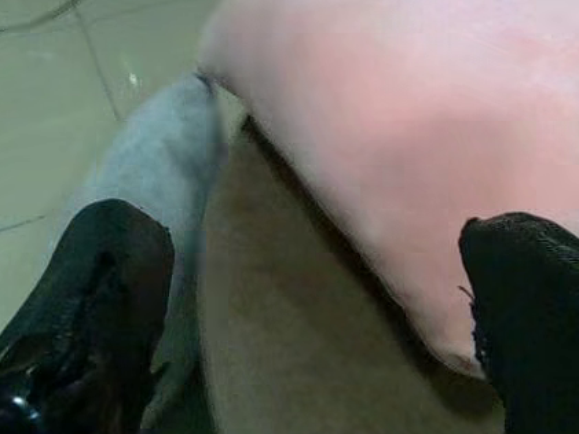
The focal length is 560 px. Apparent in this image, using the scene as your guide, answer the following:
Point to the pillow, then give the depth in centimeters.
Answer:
(479, 89), 26.4 centimeters

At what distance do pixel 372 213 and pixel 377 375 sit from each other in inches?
3.75

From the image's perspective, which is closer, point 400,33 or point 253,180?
point 400,33

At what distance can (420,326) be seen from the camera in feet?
0.90

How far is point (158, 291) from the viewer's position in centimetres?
9.3

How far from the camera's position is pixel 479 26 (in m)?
0.28

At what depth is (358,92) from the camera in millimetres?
302

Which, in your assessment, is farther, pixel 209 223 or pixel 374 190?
pixel 209 223

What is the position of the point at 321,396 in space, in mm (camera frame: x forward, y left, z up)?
(318, -17, -100)

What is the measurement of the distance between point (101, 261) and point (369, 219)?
0.742 ft

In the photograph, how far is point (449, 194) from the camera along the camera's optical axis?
0.26 m

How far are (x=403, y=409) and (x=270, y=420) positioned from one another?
7.4cm

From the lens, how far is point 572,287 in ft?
0.24

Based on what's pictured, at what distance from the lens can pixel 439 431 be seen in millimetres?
297

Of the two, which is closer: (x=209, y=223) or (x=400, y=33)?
(x=400, y=33)

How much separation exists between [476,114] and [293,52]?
0.426ft

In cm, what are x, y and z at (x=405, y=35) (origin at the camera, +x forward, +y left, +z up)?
(29.4, -6.2, 9.8)

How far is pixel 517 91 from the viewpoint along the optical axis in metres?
0.26
